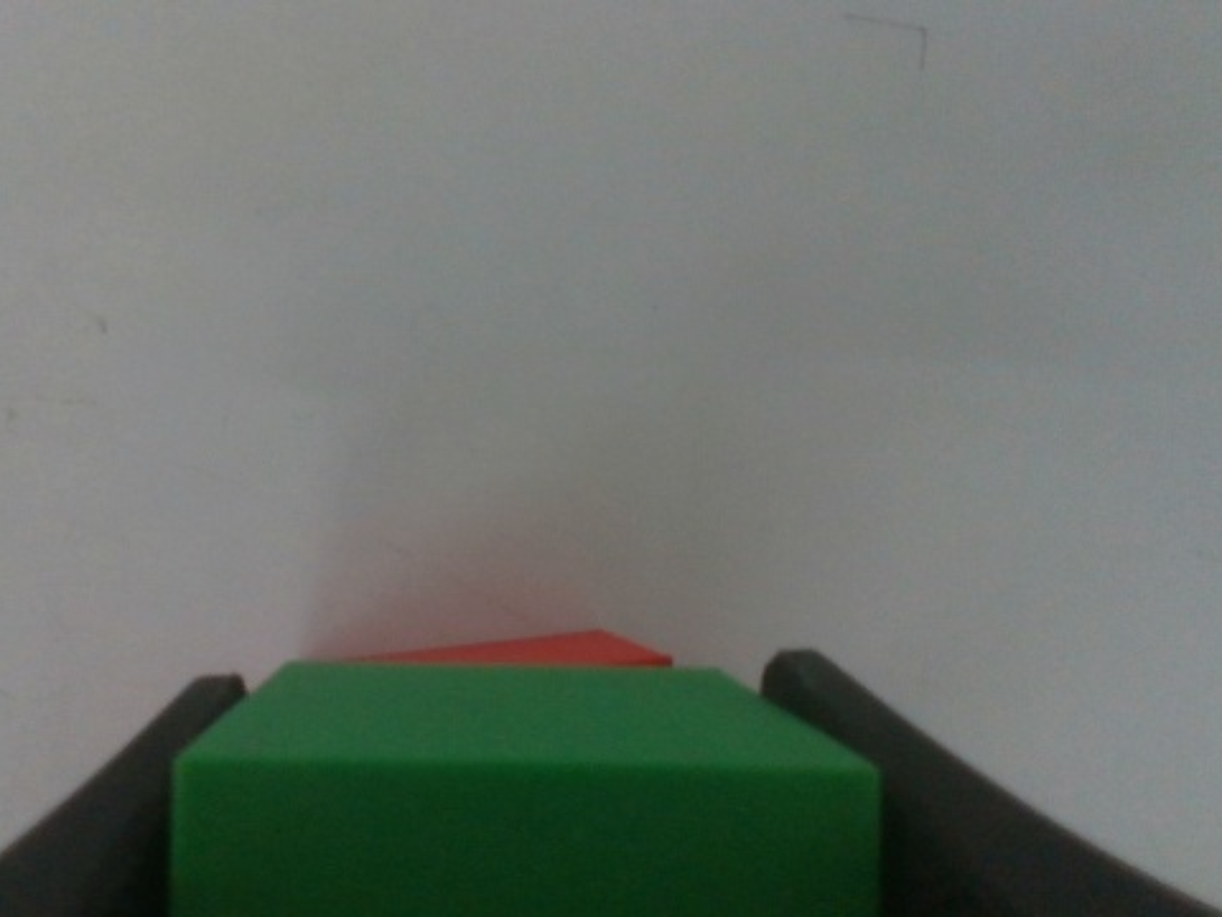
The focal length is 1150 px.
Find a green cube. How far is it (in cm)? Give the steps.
Pixel: (423, 790)
Opposite edges: (174, 789), (877, 789)
Size in pixels = 877 − 174 = 703 px
Real size ≈ 5.3 cm
Distance = focal length × real size / size in pixels = 1150 × 5.3 / 703 = 8.7 cm
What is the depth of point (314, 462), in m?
0.19
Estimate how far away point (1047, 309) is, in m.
0.20
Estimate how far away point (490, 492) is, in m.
0.19
